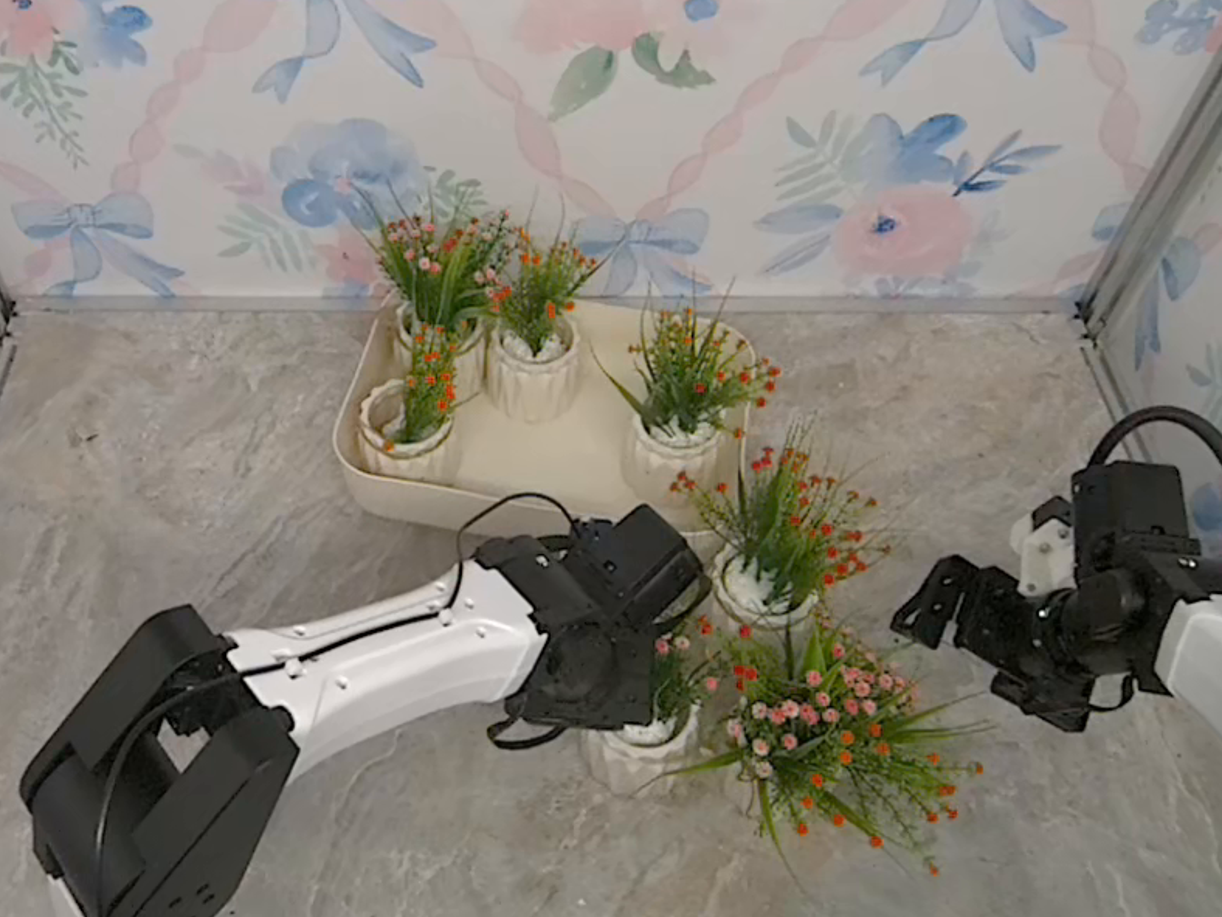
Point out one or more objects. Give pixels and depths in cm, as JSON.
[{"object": "large pink flowered potted plant", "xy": [830, 736], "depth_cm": 76.3}, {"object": "orange flowered potted gypsophila", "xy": [416, 408], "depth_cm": 102.9}, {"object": "pink flowered potted gypsophila", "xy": [436, 270], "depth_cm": 104.2}]
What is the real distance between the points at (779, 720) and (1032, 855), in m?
0.272
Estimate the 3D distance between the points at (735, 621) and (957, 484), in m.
0.320
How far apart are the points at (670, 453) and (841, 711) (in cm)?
30.7
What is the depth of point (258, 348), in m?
1.202
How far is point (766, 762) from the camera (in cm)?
77.5
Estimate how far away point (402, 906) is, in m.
0.852
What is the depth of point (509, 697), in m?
0.622
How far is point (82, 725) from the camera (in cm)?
50.7
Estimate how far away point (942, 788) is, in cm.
76.0
